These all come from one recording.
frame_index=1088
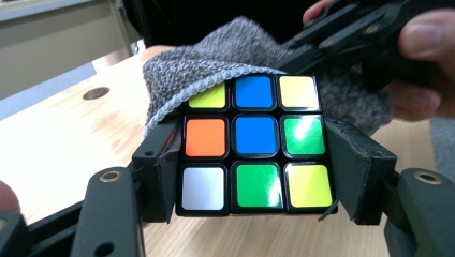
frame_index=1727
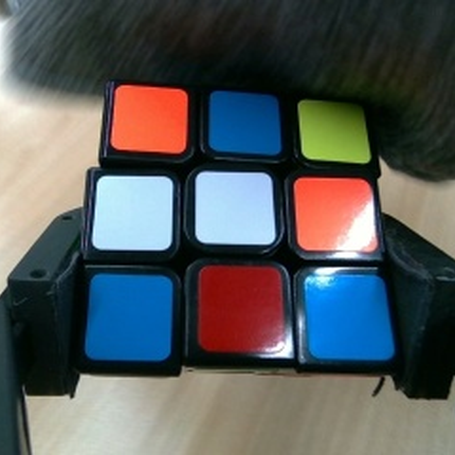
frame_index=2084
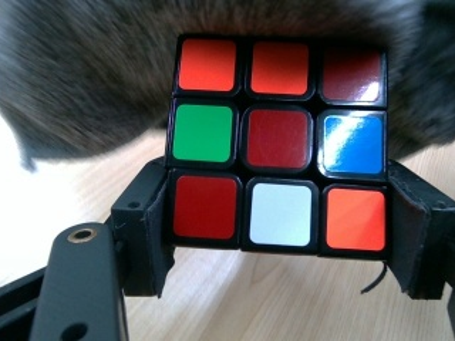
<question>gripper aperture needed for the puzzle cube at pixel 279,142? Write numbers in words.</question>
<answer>fifty-nine millimetres</answer>
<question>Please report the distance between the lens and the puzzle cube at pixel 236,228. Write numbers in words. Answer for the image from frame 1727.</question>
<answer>eighty-three millimetres</answer>
